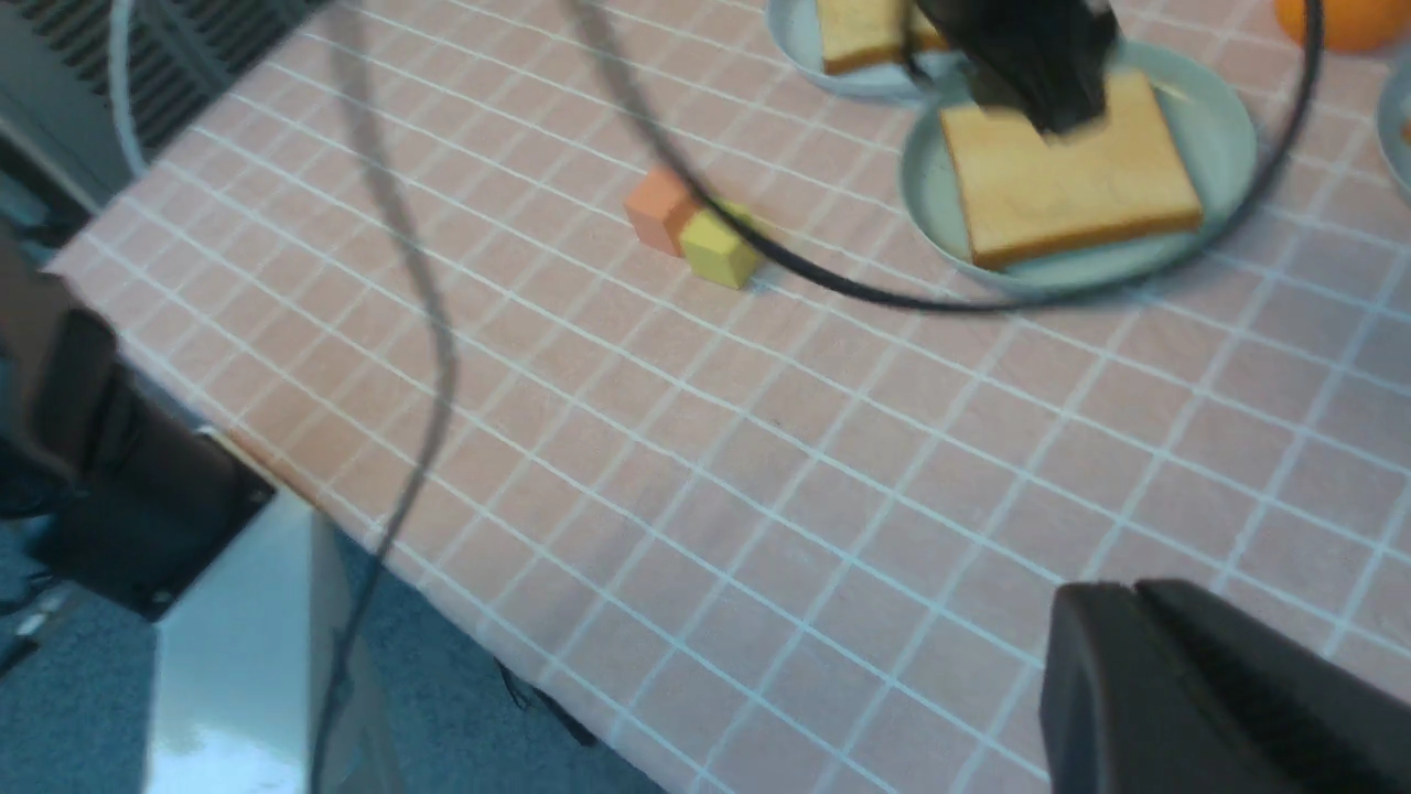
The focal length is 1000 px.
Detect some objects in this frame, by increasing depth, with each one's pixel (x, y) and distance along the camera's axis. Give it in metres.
bread slice: [1025, 194]; 0.549 m
light green plate: [1214, 132]; 0.552 m
yellow block: [713, 251]; 0.576 m
orange block: [659, 207]; 0.599 m

